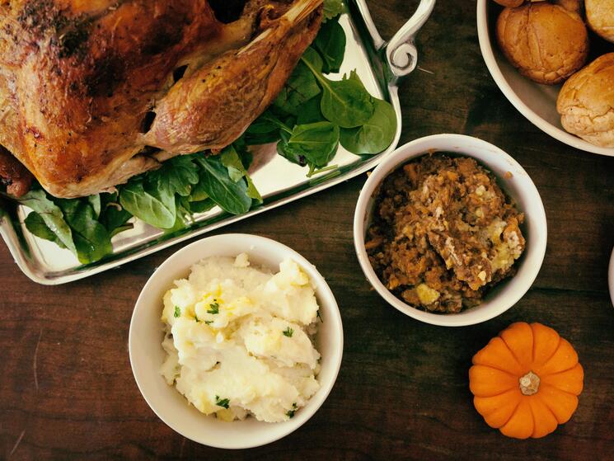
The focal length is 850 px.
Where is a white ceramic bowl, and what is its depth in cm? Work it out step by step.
Location: (155, 353)
Endpoints: (161, 419), (298, 254)
Size in the image = √((298 − 161)² + (419 − 254)²) = 214 px
Physical size ≈ 14.8 cm
Distance = focal length × physical size / size in the image = 850 × 14.8 / 214 = 58.8 cm
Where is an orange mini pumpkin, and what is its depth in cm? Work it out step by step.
Location: (526, 381)
Endpoints: (499, 430), (553, 330)
Size in the image = √((553 − 499)² + (430 − 330)²) = 114 px
Physical size ≈ 8.4 cm
Distance = focal length × physical size / size in the image = 850 × 8.4 / 114 = 62.6 cm
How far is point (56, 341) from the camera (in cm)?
66.9
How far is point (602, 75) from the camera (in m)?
0.58
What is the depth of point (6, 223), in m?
0.65
